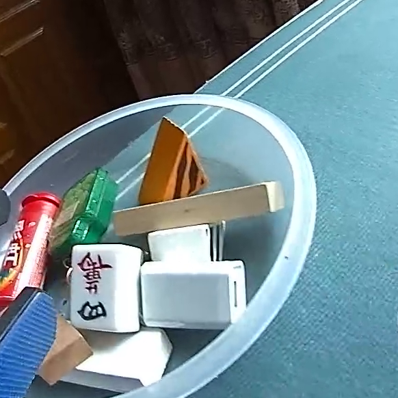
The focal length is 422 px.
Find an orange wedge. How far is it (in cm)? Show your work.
Location: (170, 170)
Opposite edges: (147, 159), (207, 178)
Apparent size = √((207 - 147)² + (178 - 159)²) = 63 px
True size ≈ 3.9 cm
Depth = focal length × true size / apparent size = 422 × 3.9 / 63 = 26.1 cm
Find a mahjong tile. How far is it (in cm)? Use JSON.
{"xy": [105, 286], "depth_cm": 17.3}
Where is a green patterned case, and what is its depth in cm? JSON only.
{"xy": [88, 211], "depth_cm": 23.2}
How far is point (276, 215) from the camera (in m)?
0.229
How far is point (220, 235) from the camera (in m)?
0.222
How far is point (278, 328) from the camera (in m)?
0.178
